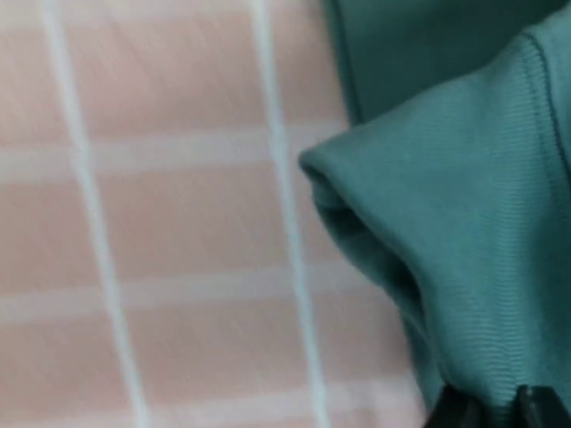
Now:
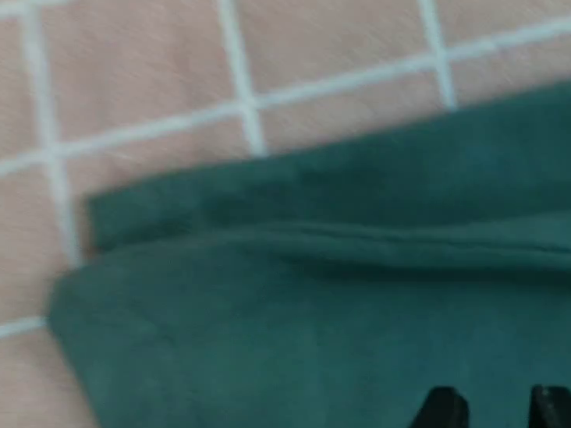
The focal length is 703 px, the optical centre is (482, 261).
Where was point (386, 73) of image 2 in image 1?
out of view
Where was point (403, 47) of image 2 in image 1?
out of view
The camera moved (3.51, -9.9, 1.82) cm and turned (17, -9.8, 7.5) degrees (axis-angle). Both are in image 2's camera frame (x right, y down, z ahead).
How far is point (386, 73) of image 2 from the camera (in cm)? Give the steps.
Same point in image 1: out of view, so can't triangulate
Depth ≈ 17.7 cm
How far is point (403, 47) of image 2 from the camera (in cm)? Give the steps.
Same point in image 1: out of view, so can't triangulate
Depth ≈ 17.7 cm
